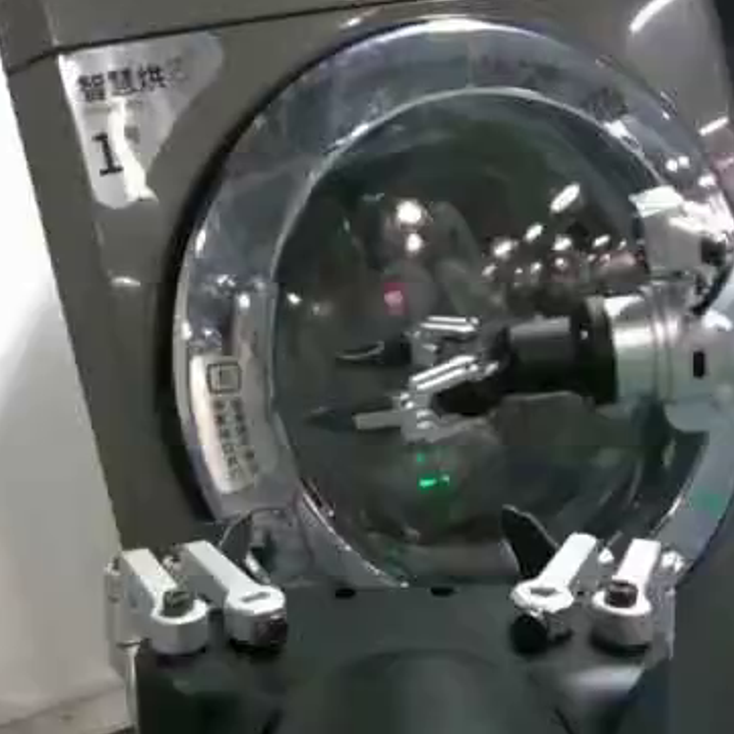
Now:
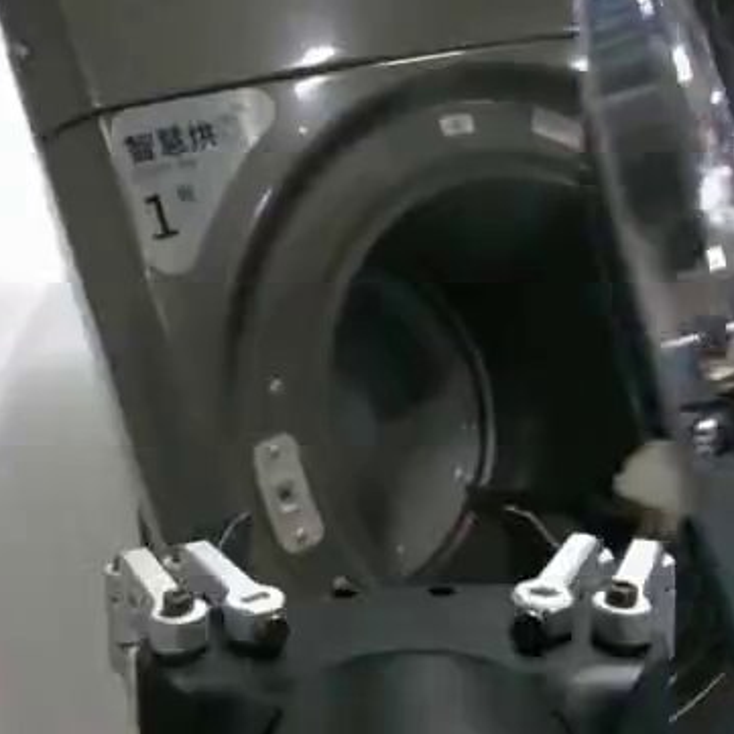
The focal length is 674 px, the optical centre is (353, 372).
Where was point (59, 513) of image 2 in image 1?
[77, 423]
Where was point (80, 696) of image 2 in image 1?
[85, 588]
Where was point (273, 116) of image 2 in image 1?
[221, 63]
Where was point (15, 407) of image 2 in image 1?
[42, 322]
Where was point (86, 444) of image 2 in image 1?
hidden
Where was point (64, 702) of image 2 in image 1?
[70, 592]
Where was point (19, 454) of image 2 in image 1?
[43, 365]
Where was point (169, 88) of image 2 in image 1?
[125, 30]
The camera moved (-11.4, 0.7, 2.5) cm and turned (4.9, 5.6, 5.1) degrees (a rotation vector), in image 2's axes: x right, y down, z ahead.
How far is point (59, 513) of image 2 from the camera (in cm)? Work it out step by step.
Match in image 1: (77, 423)
Lens distortion: small
With the camera's turn undone = (77, 423) rotated by (-4.9, -5.6, -5.1) degrees = (1, 514)
Parallax in x = 1 - 59 = -58 px
Pixels from centre = 1 - 353 = -352 px
Depth = (focal length * move right - pixels from centre * move ahead) / parallax = (674 * (-11.4) - (-352) * 2.5) / (-58) = (-7683.6 - (-880)) / (-58) = -6803.6 / (-58) = 117.3 cm
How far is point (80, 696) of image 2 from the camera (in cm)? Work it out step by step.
Match in image 1: (85, 588)
Lens distortion: small
With the camera's turn undone = (85, 588) rotated by (-4.9, -5.6, -5.1) degrees = (19, 693)
Parallax in x = 19 - 80 = -61 px
Pixels from centre = 19 - 353 = -334 px
Depth = (focal length * move right - pixels from centre * move ahead) / parallax = (674 * (-11.4) - (-334) * 2.5) / (-61) = (-7683.6 - (-835)) / (-61) = -6848.6 / (-61) = 112.3 cm
